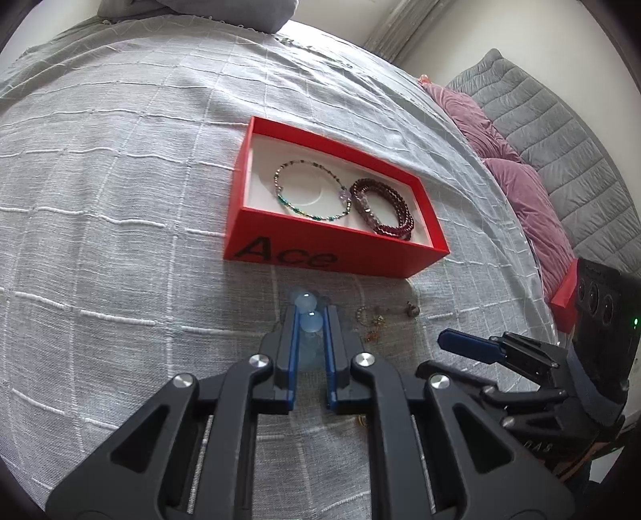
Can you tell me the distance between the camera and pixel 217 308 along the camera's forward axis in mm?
145

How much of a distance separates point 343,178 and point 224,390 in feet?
0.58

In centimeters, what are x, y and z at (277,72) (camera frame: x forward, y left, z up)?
(34.6, 5.7, 31.3)

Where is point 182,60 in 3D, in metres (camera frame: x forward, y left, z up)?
(0.260, 0.202, 0.301)

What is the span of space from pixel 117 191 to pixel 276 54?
0.44 metres

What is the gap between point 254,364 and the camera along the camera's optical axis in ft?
0.24

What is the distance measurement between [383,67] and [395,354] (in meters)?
1.26

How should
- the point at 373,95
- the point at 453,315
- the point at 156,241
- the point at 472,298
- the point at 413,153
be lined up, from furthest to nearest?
the point at 373,95, the point at 413,153, the point at 472,298, the point at 453,315, the point at 156,241

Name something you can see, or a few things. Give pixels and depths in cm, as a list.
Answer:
- red box (333,256): 17.2 cm
- bed cover (120,224): 13.7 cm

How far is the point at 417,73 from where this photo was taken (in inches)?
67.45

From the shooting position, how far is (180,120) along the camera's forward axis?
0.678ft

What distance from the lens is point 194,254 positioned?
15.4cm

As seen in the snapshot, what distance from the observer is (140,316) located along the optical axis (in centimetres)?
11.9

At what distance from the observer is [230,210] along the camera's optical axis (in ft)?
0.53

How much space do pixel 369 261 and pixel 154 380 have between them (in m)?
0.17

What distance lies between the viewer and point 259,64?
0.34 m

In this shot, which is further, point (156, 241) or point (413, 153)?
point (413, 153)

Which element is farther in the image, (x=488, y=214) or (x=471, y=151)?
(x=471, y=151)
